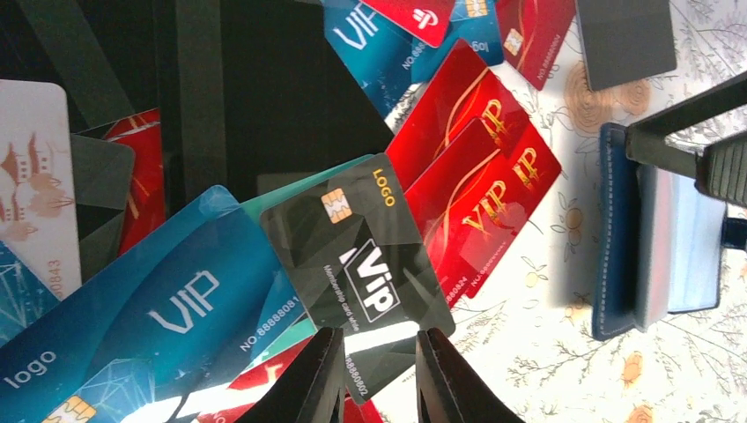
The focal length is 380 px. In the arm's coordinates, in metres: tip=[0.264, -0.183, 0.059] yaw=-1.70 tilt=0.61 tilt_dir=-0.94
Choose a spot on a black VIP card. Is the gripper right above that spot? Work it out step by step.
Black VIP card: pixel (357, 251)
Going straight down, the gripper lands at: (321, 302)
Gap right in the picture ≈ 0.014 m
Gap up in the picture ≈ 0.017 m
Picture right, in the arm's axes = (cos(yaw), sin(yaw)) = (cos(-1.70), sin(-1.70)) = (-0.129, -0.992)
Picture up, in the arm's axes = (-sin(yaw), cos(yaw)) = (0.992, -0.129)
Move = gap right * picture right + gap up * picture up = 0.014 * (-0.129, -0.992) + 0.017 * (0.992, -0.129) = (0.015, -0.016) m
New position = tip + move = (0.264, -0.183) + (0.015, -0.016) = (0.279, -0.199) m
Length of the move = sqrt(0.015^2 + (-0.016)^2) = 0.022 m
Lined up (within 0.02 m)? 0.022 >= 0.02, so no
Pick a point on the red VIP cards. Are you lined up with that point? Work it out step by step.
Red VIP cards: pixel (480, 176)
Going straight down, the gripper lands at: (321, 302)
Gap right in the picture ≈ 0.075 m
Gap up in the picture ≈ 0.046 m
Picture right, in the arm's axes = (cos(yaw), sin(yaw)) = (cos(-1.70), sin(-1.70)) = (-0.129, -0.992)
Picture up, in the arm's axes = (-sin(yaw), cos(yaw)) = (0.992, -0.129)
Move = gap right * picture right + gap up * picture up = 0.075 * (-0.129, -0.992) + 0.046 * (0.992, -0.129) = (0.036, -0.080) m
New position = tip + move = (0.264, -0.183) + (0.036, -0.080) = (0.300, -0.263) m
Length of the move = sqrt(0.036^2 + (-0.080)^2) = 0.088 m
Lined up (within 0.02 m)? 0.088 >= 0.02, so no
